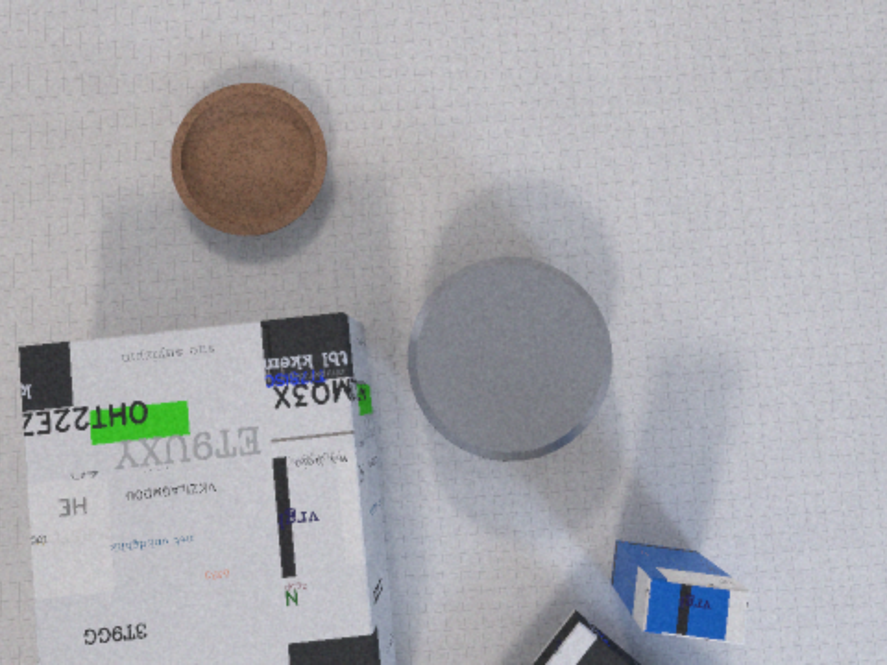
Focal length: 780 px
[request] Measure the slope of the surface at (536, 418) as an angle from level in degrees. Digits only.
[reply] 0
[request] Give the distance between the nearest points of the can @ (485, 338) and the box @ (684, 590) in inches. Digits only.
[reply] 2.0
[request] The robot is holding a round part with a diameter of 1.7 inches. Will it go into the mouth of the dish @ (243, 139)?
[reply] Yes.
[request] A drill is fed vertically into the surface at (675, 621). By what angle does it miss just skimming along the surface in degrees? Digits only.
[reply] 90
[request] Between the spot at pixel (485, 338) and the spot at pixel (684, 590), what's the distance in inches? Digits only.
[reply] 4.8
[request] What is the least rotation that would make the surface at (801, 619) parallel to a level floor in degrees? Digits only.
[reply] 0
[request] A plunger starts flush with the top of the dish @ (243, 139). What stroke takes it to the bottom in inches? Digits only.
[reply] 0.3
